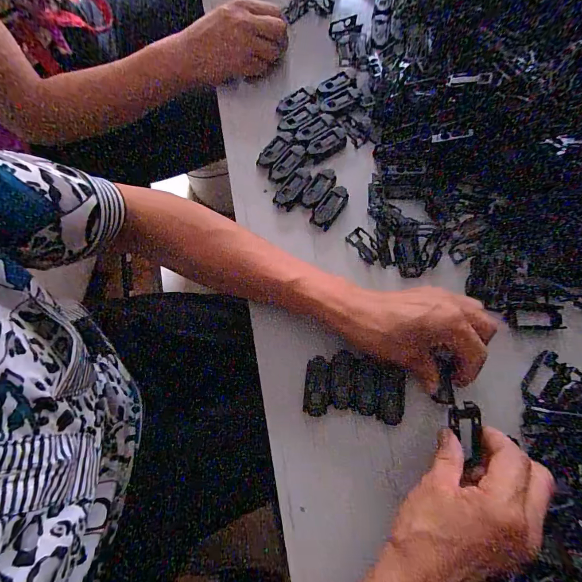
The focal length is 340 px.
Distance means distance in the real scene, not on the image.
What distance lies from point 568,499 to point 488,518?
4.69 inches

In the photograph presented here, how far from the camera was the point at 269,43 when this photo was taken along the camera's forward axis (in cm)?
39.8

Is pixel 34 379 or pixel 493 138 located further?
pixel 493 138

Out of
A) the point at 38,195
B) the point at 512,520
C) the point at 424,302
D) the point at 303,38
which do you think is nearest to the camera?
the point at 512,520

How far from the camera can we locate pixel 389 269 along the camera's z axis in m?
0.345

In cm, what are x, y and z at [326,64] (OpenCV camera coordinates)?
(4.3, -27.6, 41.2)

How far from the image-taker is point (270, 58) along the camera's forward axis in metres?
0.406

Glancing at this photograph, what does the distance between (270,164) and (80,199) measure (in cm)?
19.6

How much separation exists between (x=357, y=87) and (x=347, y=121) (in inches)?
1.80

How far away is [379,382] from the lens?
30.0 cm

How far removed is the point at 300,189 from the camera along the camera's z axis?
362 mm

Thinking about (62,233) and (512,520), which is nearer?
(512,520)

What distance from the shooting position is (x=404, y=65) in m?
0.401

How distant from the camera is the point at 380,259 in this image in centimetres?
34.6

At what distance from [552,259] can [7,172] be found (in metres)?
0.448

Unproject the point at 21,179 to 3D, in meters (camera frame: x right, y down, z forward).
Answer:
(-0.174, -0.072, 0.219)

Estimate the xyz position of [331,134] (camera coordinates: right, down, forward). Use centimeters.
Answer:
(4.5, -17.5, 37.9)

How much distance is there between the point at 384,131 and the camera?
37.8 centimetres

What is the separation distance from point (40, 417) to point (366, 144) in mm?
386

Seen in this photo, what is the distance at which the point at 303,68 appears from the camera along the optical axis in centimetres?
40.5

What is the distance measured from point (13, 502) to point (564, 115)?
1.753ft

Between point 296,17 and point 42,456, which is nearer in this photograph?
point 42,456

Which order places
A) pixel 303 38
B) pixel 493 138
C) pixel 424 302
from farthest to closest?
pixel 303 38, pixel 493 138, pixel 424 302
